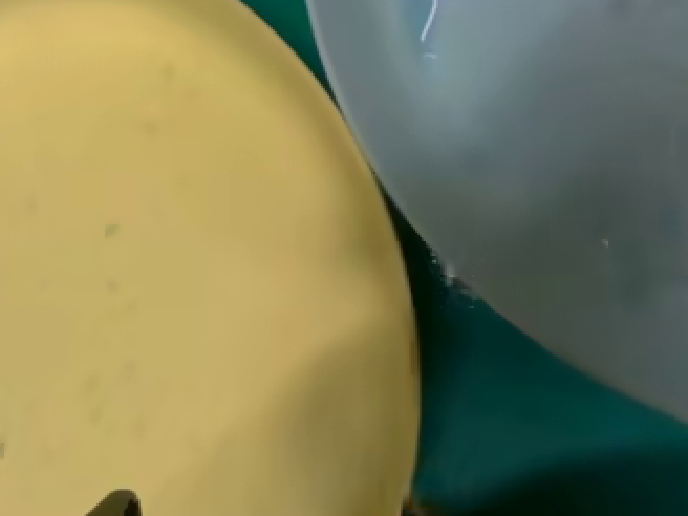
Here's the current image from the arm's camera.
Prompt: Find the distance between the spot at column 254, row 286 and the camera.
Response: 152 millimetres

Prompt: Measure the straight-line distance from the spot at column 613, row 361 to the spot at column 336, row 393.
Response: 56 millimetres

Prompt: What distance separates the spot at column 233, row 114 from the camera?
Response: 148 millimetres

